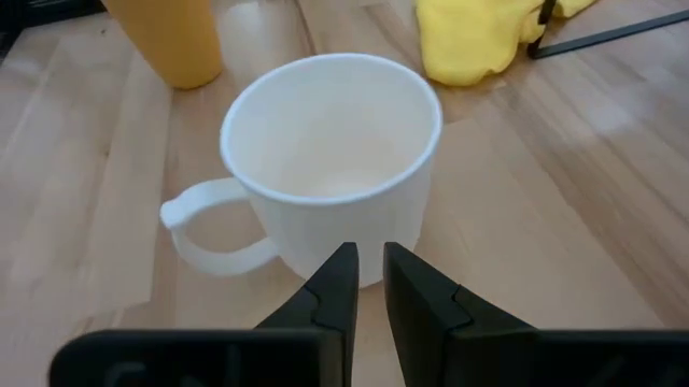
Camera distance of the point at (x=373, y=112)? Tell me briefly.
Depth: 6.6 inches.
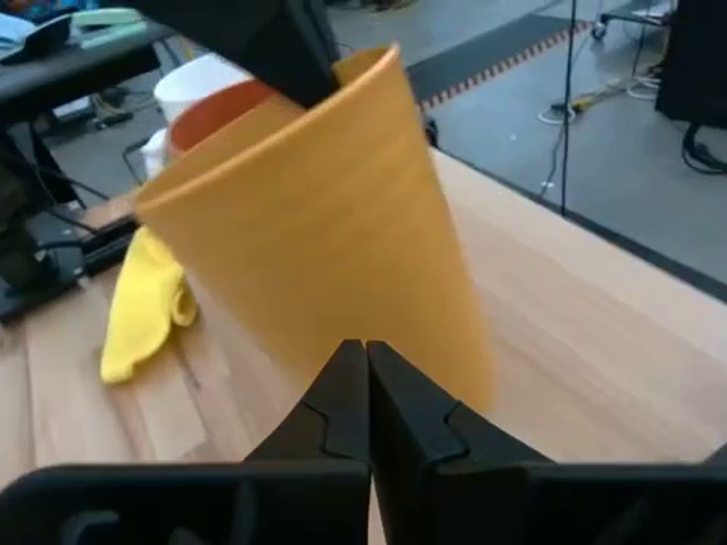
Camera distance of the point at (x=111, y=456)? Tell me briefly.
Depth: 14.9 inches.
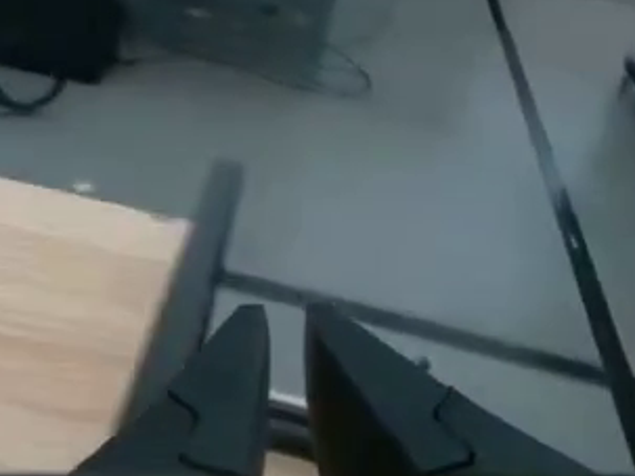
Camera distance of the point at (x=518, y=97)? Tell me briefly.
Depth: 121.0 inches.
